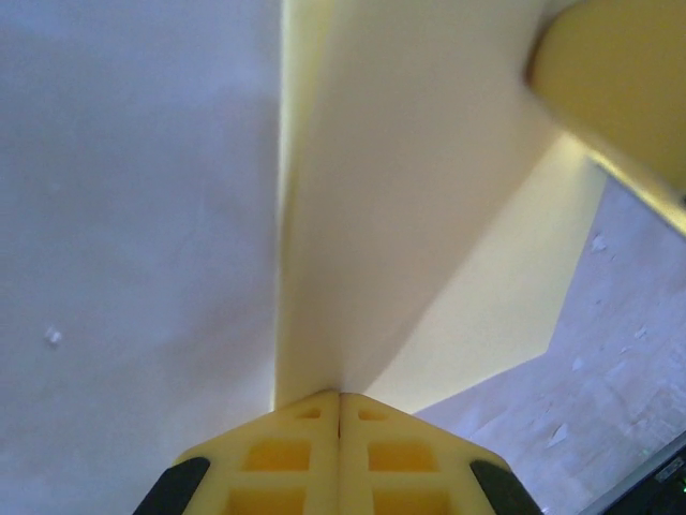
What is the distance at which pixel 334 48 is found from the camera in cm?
6.1

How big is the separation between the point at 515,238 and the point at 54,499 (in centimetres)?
10.7

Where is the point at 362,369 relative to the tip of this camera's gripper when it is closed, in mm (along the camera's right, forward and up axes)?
(5, 1, 10)

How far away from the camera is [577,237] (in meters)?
0.12

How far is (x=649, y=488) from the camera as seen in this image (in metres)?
0.32

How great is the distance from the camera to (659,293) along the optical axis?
6.79 inches

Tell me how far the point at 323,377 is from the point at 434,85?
60 millimetres

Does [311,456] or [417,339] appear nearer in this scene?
[311,456]

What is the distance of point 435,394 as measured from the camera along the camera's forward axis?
0.377 feet

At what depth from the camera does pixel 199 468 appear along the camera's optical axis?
61 millimetres

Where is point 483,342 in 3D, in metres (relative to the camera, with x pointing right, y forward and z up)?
(0.041, 0.117, -0.023)

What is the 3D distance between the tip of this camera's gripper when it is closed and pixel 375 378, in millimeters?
12

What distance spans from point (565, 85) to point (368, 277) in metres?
0.05

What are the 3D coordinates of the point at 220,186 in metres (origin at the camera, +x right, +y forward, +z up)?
(-0.017, 0.061, 0.011)

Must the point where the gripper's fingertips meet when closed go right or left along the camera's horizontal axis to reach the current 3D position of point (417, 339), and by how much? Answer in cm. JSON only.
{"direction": "right", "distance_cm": 1.9}

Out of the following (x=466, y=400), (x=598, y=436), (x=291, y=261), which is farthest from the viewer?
(x=598, y=436)

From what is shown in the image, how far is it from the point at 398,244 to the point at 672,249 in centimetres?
13.9

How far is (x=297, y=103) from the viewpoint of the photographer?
0.06 metres

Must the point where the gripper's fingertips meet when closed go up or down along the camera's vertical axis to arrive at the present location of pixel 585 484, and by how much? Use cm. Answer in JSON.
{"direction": "down", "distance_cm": 9.5}

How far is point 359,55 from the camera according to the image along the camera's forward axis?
6.3cm

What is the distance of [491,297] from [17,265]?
99 mm

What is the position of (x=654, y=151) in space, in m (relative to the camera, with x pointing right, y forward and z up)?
(0.048, 0.063, 0.017)

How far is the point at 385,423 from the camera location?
0.07 metres

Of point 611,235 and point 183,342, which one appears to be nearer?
point 183,342

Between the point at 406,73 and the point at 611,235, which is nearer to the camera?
the point at 406,73

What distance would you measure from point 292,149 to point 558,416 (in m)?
0.17

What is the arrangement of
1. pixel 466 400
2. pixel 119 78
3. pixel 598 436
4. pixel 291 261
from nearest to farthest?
pixel 119 78 < pixel 291 261 < pixel 466 400 < pixel 598 436
